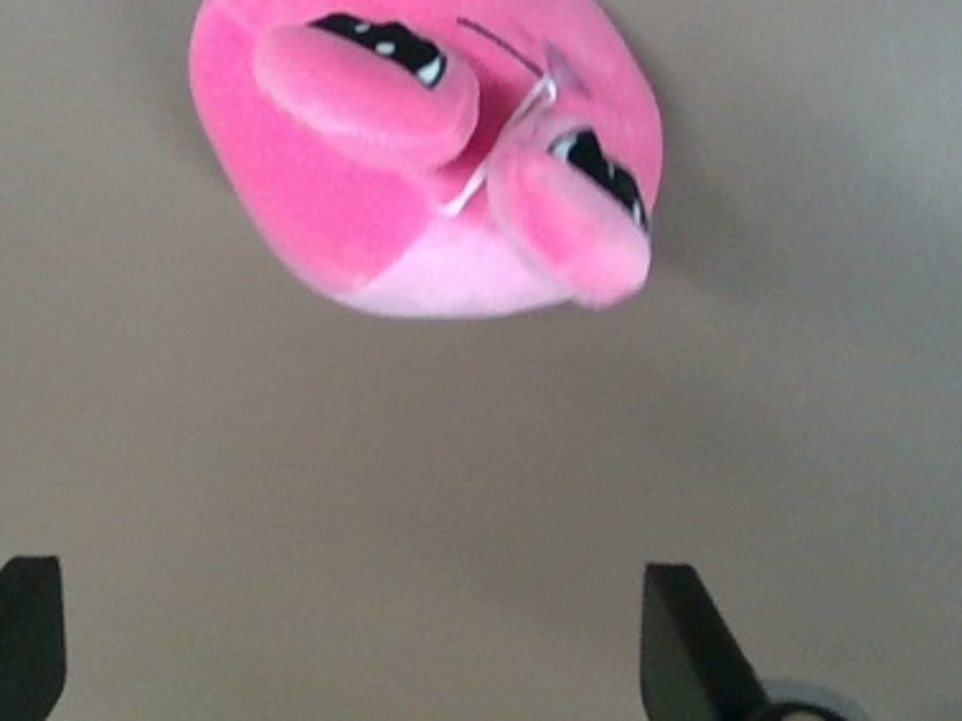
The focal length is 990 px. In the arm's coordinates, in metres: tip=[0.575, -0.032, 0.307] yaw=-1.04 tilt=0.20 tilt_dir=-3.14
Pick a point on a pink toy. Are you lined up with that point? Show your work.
Pink toy: pixel (422, 115)
Going straight down, the gripper lands at: (437, 307)
Gap right in the image ~ 0.003 m
Gap up in the image ~ 0.072 m
Image right, in the arm's axes = (cos(yaw), sin(yaw)) = (cos(-1.04), sin(-1.04)) = (0.506, -0.862)
Image up, in the arm's axes = (-sin(yaw), cos(yaw)) = (0.862, 0.506)
Move = gap right * image right + gap up * image up = 0.003 * (0.506, -0.862) + 0.072 * (0.862, 0.506) = (0.064, 0.034) m
Goal = tip + move = (0.575, -0.032) + (0.064, 0.034) = (0.639, 0.002) m
Length of the move = sqrt(0.064**2 + 0.034**2) = 0.072 m
Lined up (within 0.02 m)? 0.072 >= 0.02, so no
